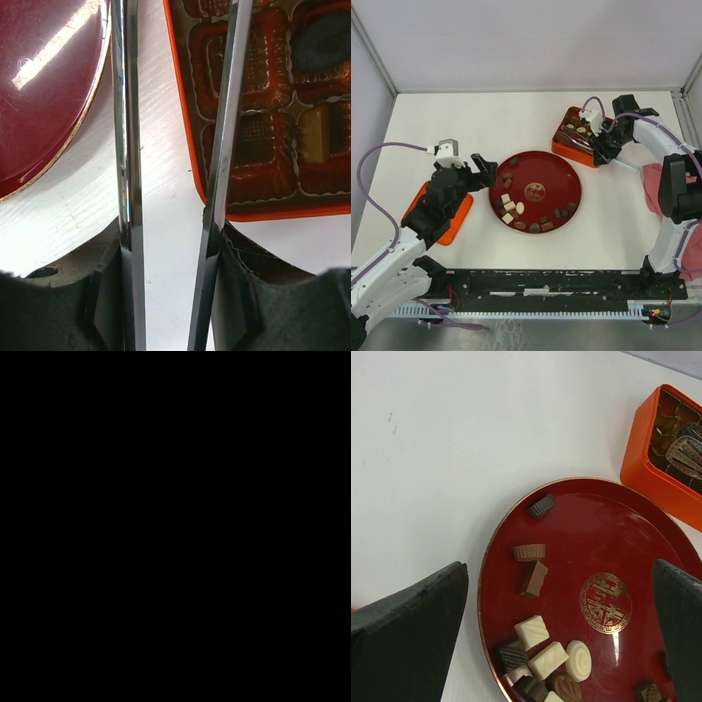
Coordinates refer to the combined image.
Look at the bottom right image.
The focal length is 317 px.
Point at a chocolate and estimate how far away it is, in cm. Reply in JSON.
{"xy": [531, 632], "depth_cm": 30.1}
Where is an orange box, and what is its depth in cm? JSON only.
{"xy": [668, 494], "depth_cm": 43.4}
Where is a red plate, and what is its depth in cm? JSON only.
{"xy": [591, 526], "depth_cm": 39.5}
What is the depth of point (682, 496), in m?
0.430
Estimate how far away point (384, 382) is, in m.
0.354
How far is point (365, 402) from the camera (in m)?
0.335
